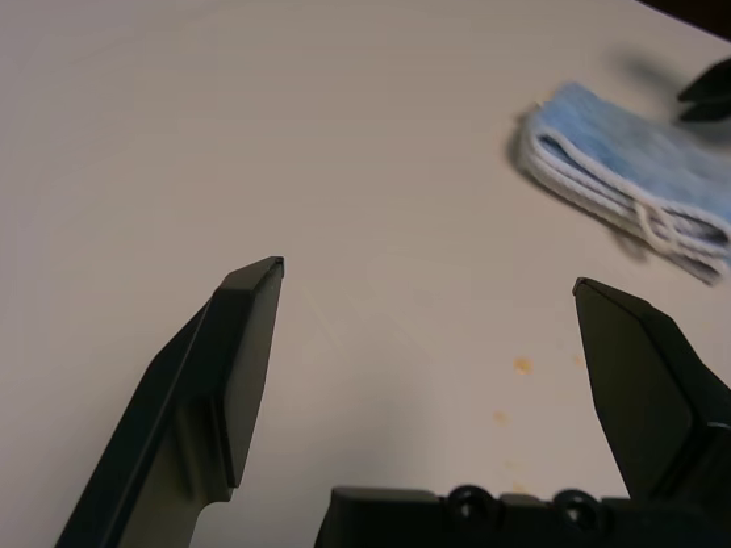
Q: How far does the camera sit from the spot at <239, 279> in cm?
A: 10.7 cm
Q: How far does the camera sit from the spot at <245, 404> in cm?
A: 9.5 cm
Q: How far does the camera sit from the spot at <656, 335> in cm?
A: 9.2 cm
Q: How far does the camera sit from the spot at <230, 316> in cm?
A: 9.4 cm
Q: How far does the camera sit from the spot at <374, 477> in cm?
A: 20.8 cm
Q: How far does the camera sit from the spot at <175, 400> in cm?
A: 7.7 cm
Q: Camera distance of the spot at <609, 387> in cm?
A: 10.5 cm
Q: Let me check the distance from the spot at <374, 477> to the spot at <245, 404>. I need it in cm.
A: 13.0 cm
